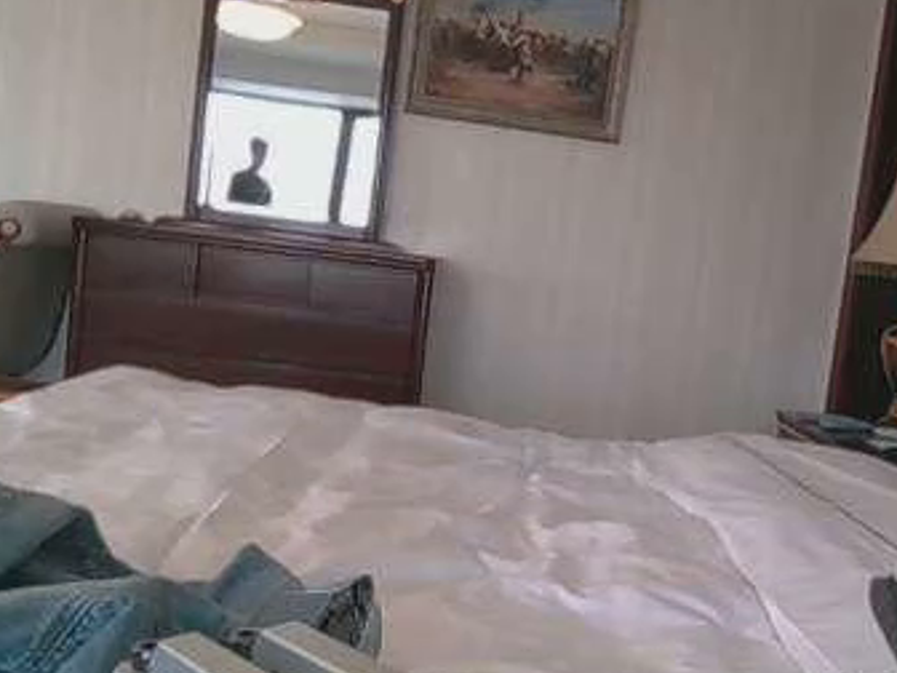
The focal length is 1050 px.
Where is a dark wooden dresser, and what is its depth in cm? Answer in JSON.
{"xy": [190, 297], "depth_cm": 340.4}
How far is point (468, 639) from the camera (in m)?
0.938
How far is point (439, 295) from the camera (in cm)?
395.2
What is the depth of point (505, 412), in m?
4.018
